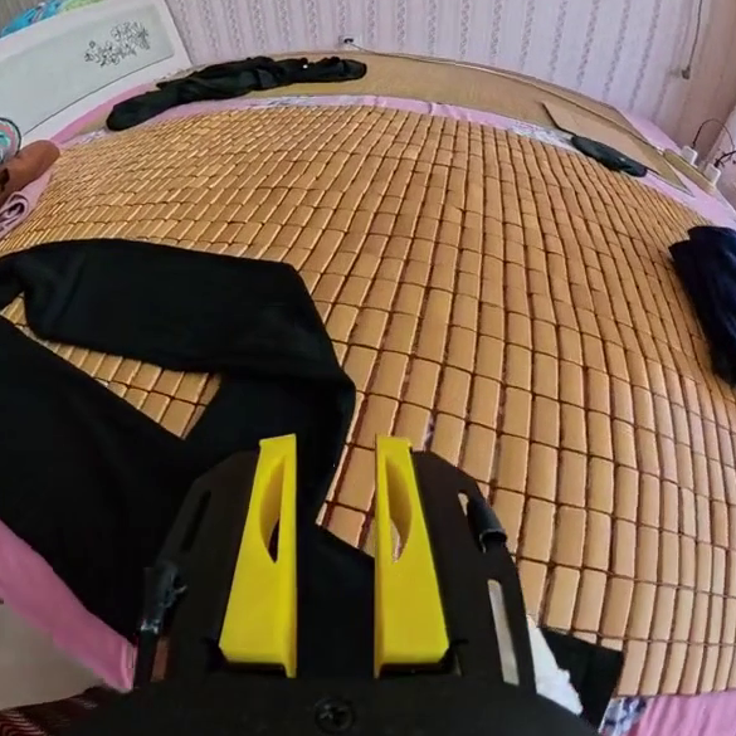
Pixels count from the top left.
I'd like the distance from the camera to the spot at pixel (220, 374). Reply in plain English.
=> About 25.8 centimeters from the camera.
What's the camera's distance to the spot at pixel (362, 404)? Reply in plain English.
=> Close to 24.4 centimeters.
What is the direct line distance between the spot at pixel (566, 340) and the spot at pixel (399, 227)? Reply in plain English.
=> approx 20.6 centimeters
